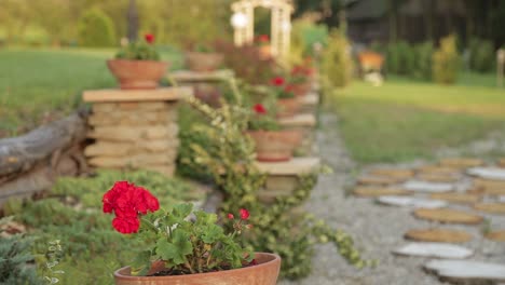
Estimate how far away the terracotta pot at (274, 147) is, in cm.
566.4
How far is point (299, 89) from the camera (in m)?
10.391
